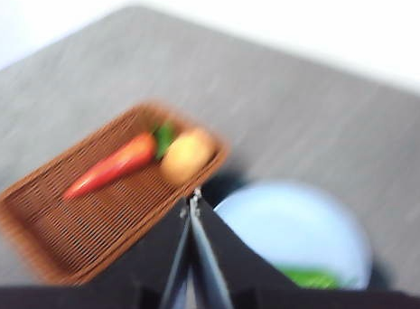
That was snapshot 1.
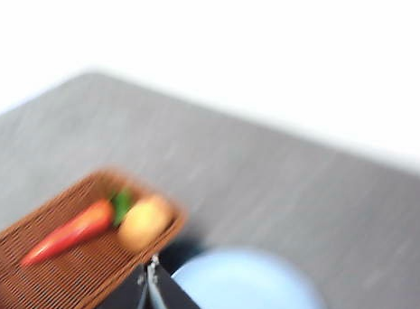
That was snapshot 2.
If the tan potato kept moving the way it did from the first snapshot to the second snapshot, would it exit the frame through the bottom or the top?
the bottom
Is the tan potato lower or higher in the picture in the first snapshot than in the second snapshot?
higher
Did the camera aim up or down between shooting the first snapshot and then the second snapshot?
up
